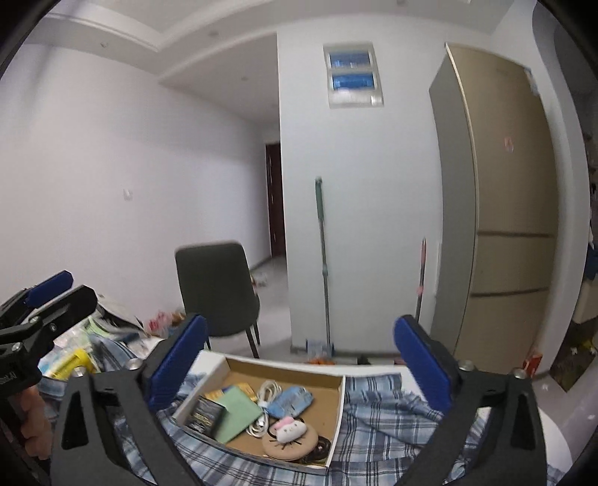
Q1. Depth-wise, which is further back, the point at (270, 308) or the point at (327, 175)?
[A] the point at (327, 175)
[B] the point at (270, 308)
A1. B

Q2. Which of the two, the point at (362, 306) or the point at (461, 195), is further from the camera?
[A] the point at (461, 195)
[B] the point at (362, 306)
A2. B

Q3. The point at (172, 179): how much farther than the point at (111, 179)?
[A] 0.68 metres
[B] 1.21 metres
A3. A

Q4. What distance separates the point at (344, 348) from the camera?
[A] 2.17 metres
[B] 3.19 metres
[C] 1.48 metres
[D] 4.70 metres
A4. C

